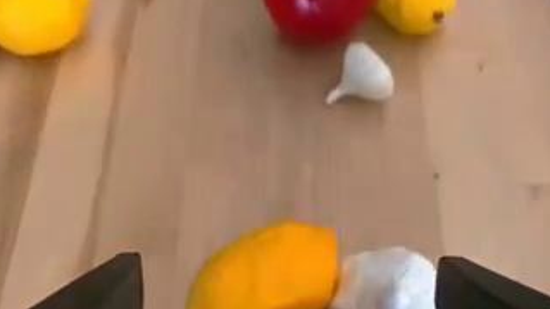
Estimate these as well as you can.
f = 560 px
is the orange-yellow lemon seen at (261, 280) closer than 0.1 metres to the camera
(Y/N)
N
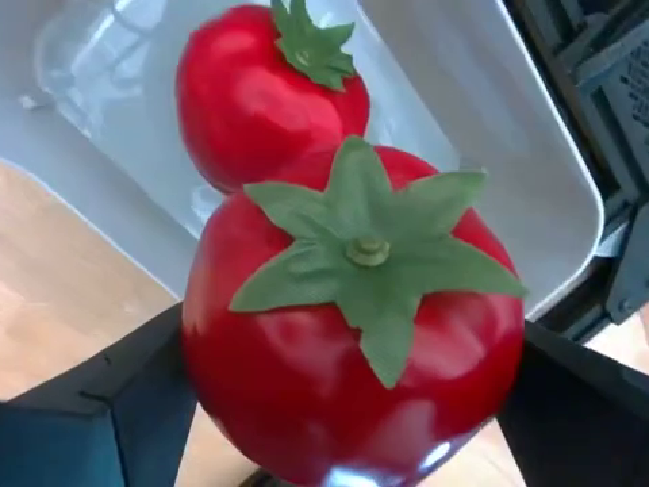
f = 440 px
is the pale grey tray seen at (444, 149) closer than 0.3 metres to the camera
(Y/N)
Y
